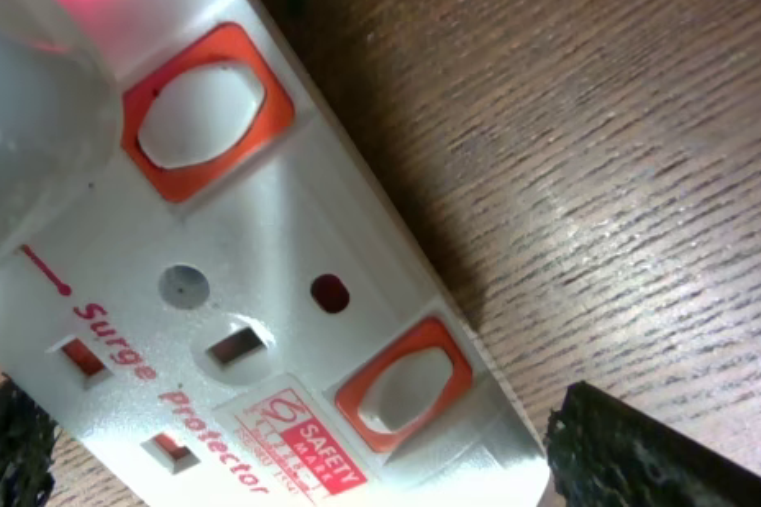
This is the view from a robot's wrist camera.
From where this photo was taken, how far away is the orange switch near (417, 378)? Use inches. 3.4 inches
